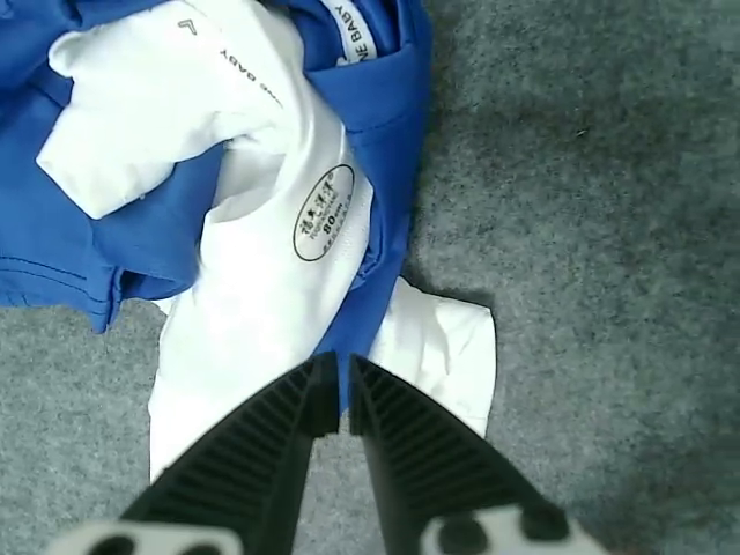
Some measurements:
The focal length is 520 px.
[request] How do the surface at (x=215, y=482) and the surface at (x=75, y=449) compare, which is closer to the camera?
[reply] surface at (x=215, y=482)
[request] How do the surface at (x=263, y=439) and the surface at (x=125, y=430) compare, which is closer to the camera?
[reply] surface at (x=263, y=439)
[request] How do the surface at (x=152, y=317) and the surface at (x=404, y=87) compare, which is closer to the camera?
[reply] surface at (x=404, y=87)
